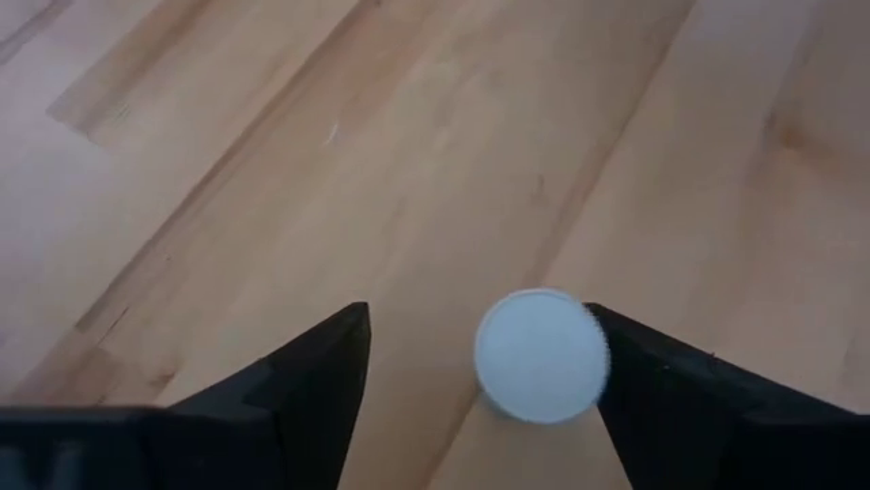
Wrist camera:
1. If I wanted my jaws lined up with the white cap, how far would I slide sideways?
Best guess: 12 mm to the right.
